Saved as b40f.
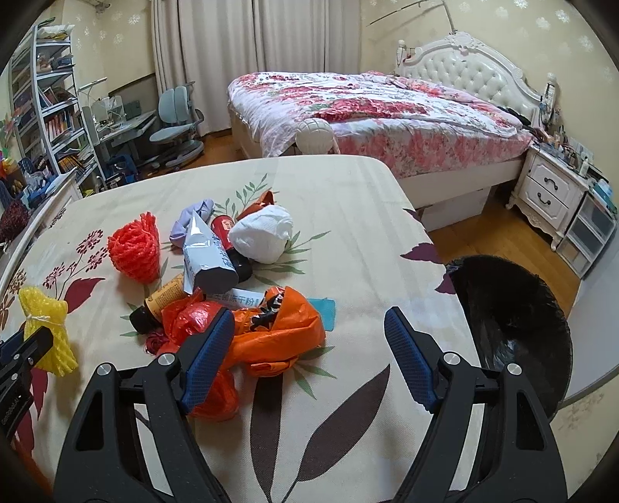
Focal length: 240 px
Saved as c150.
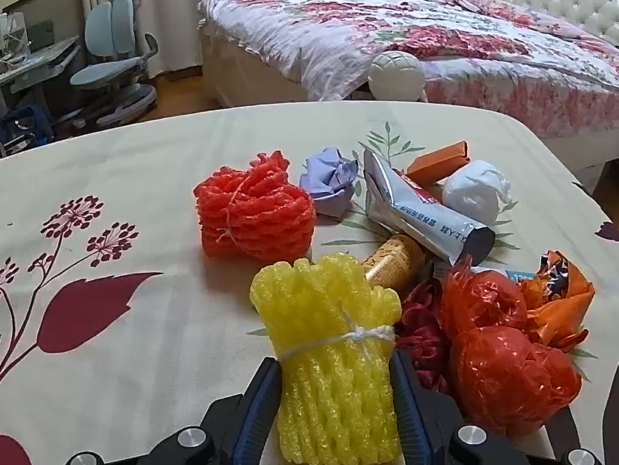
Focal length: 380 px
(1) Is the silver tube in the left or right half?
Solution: Right
